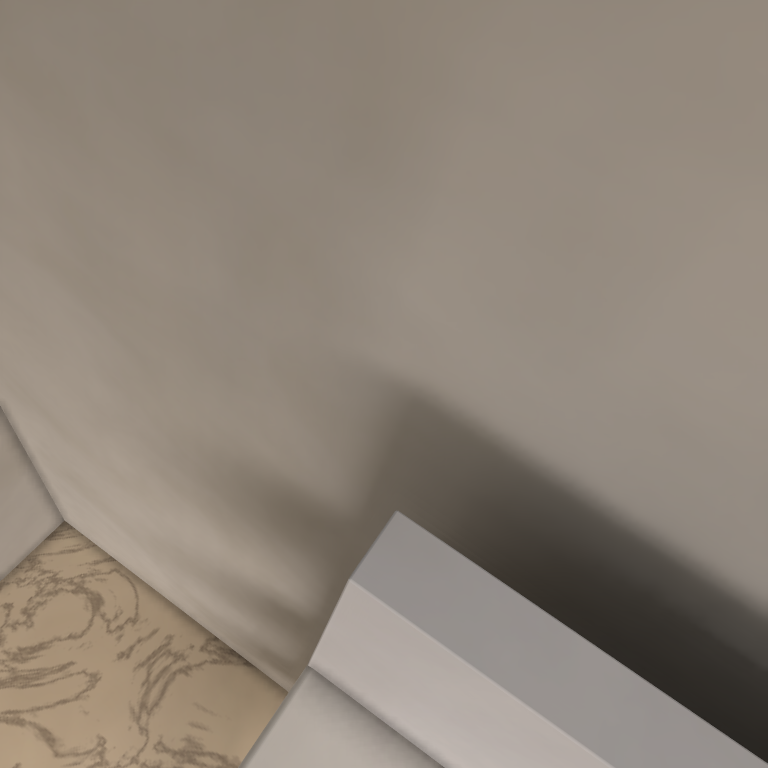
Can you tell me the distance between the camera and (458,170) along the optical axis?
0.41 m

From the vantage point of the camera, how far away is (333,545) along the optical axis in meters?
0.95

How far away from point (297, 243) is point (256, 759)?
1.504 ft

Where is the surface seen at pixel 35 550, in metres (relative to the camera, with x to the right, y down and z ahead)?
(-1.093, 0.522, 2.043)

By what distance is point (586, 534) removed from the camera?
0.59m

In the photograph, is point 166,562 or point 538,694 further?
point 166,562

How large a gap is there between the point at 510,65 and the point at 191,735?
200.1 cm

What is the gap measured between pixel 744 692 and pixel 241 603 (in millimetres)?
1148

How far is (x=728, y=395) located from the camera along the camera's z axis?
0.41 meters

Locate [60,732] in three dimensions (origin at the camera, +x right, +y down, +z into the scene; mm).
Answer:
(-892, 961, 1796)

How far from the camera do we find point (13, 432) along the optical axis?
162.6 centimetres

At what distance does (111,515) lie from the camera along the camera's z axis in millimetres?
1663

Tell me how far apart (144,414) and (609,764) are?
0.84 metres

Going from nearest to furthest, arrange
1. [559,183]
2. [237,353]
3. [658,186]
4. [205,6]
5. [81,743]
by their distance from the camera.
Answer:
[658,186]
[559,183]
[205,6]
[237,353]
[81,743]

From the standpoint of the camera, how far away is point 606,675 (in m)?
0.41

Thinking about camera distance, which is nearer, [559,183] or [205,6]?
[559,183]

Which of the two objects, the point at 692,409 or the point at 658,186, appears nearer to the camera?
the point at 658,186

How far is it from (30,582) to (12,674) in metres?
0.26

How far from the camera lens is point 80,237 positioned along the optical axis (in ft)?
2.44

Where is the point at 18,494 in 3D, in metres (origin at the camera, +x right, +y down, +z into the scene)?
(-1.009, 0.305, 1.798)

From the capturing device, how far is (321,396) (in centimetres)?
68.7

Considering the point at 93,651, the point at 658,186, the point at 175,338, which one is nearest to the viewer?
the point at 658,186

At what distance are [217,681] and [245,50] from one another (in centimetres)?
190.9
